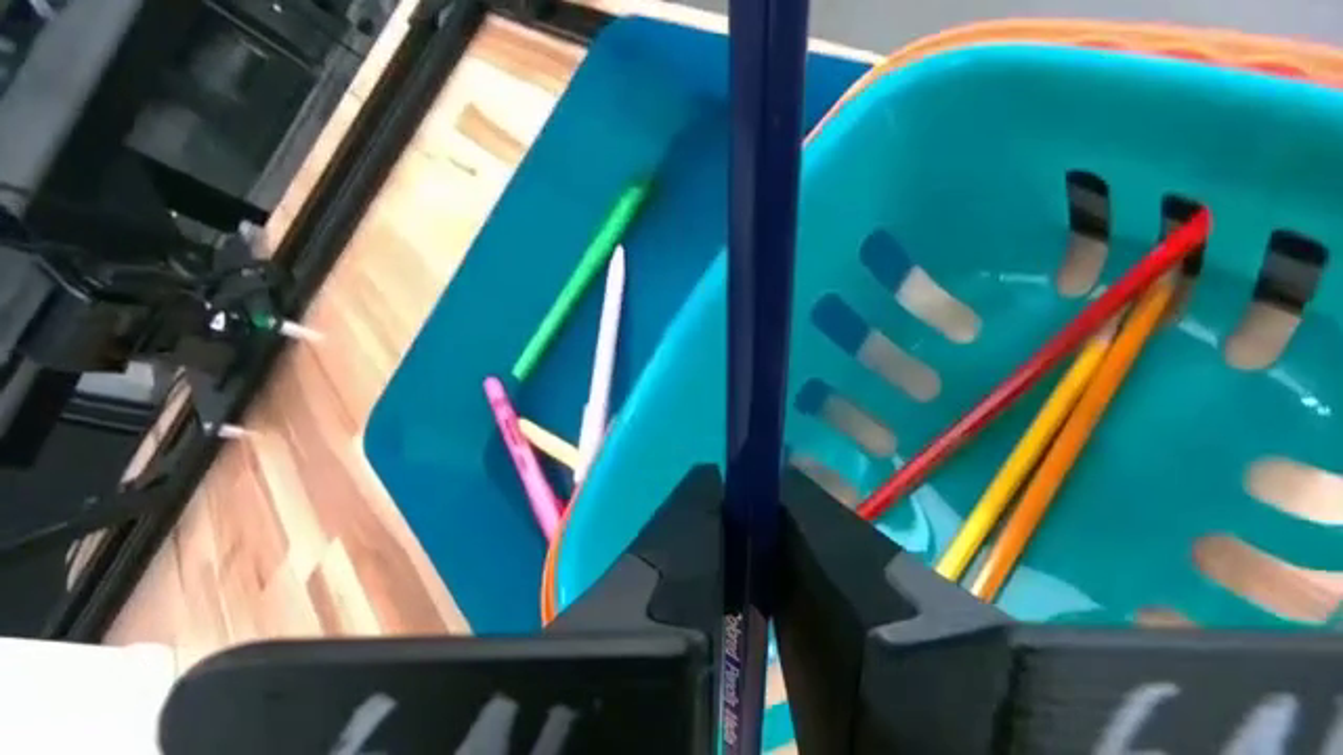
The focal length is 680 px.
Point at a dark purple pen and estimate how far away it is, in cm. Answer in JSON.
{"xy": [762, 101], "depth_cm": 6.6}
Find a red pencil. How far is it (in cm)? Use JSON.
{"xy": [1186, 240], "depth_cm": 20.0}
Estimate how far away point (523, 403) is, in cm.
38.7
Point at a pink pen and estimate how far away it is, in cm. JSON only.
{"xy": [542, 500], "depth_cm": 33.8}
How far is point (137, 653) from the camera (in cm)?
52.4
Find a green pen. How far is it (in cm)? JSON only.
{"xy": [617, 221], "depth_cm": 37.4}
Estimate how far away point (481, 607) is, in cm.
27.4
